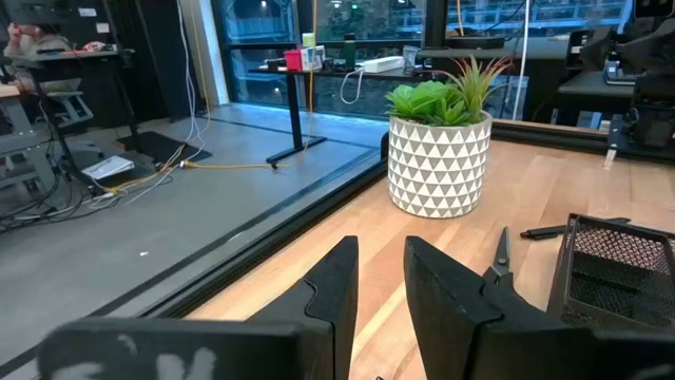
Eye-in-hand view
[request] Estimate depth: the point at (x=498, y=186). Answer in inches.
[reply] 20.9 inches
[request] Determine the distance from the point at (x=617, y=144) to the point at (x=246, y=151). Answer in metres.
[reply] 2.988 metres
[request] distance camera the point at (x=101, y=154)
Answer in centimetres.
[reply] 314.8 centimetres
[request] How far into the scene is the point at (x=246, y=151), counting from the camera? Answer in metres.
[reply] 3.230 metres
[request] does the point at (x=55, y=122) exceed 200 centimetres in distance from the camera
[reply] yep
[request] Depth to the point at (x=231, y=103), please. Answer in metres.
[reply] 4.920 metres
